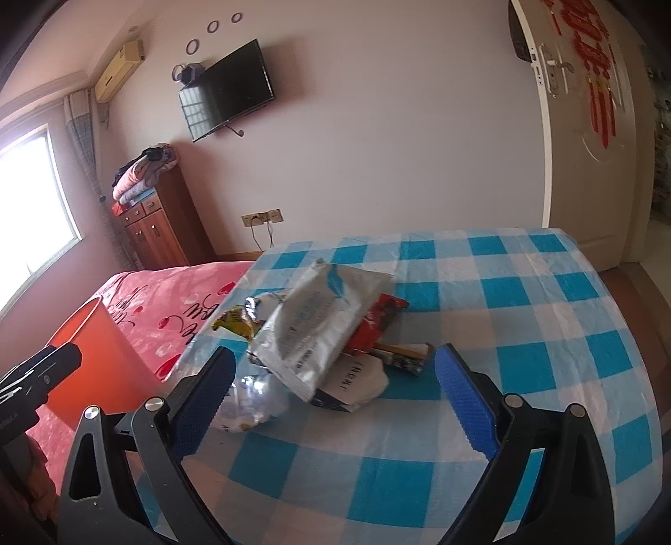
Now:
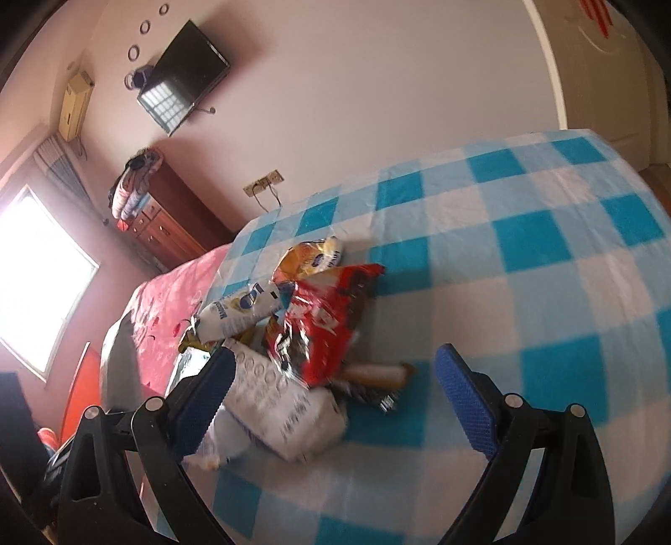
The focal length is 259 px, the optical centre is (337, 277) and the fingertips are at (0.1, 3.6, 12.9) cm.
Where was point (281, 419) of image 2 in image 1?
[338, 376]
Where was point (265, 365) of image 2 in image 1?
[312, 342]
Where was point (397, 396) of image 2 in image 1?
[422, 364]
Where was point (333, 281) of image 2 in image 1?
[371, 297]
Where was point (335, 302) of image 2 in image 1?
[372, 310]
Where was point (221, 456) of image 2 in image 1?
[265, 412]
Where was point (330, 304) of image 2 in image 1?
[369, 310]
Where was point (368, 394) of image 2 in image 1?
[403, 361]
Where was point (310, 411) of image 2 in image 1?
[364, 370]
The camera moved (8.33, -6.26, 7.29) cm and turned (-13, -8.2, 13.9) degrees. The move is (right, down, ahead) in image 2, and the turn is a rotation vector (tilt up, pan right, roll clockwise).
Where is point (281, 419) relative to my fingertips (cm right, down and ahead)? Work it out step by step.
Match in image 1: (338, 376)
Lens distortion: too large to triangulate
Depth ≈ 14.7 cm
Right of the camera ≈ -3.7 cm
Down from the camera ≈ 9.2 cm
From the fingertips = (right, down, depth) - fingertips = (-3.7, 9.2, 14.7) - (0.1, 3.6, 12.9) = (-3.8, 5.6, 1.8) cm
Would the fingertips close on that exact spot? no
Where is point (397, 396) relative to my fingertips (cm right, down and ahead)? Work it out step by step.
Match in image 1: (422, 364)
Lens distortion: small
With the camera's turn undone = (422, 364) rotated by (13, 8.2, -13.9) degrees = (473, 279)
Parallax in y = 279 - 396 = -117 px
Pixels from centre = 279 - 277 = 2 px
Depth = (focal length × move down - pixels from centre × move ahead) / parallax = (259 × (-6.26) - 2 × 7.29) / (-117) = (-1621.34 - 14.58) / (-117) = -1635.92 / (-117) = 14.0 cm
Right of the camera ≈ 3.5 cm
Down from the camera ≈ 7.1 cm
From the fingertips = (right, down, depth) - fingertips = (3.5, 7.1, 14.0) - (0.1, 3.6, 12.9) = (3.4, 3.5, 1.1) cm
Would the fingertips close on that exact spot? no
